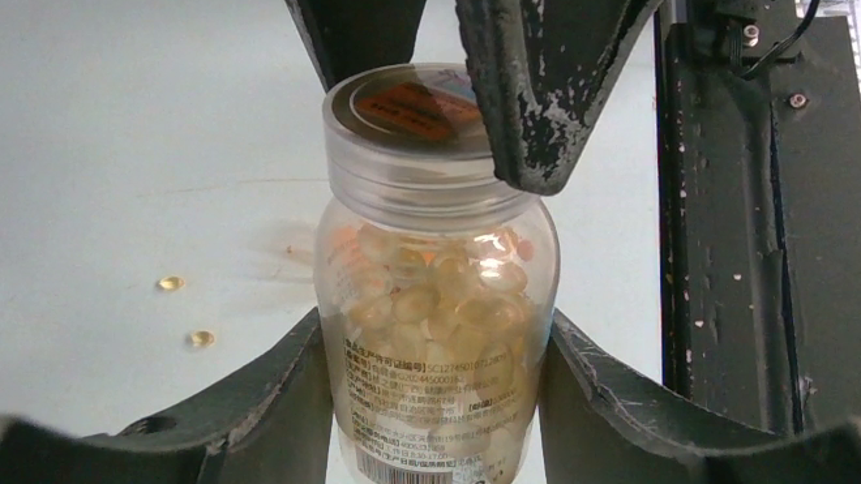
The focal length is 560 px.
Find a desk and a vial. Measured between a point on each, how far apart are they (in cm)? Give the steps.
Desk: pixel (50, 132), depth ≈ 41.2 cm
Vial: pixel (438, 459), depth ≈ 11.5 cm
Gap in the image plane ≈ 32.1 cm
Depth gap = 41.2 - 11.5 = 29.7 cm
Distance = sqrt(gap in the image plane^2 + depth gap^2) = sqrt(32.1^2 + 29.7^2) = 43.7 cm
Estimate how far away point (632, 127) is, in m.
0.378
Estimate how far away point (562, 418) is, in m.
0.112
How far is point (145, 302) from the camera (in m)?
0.365
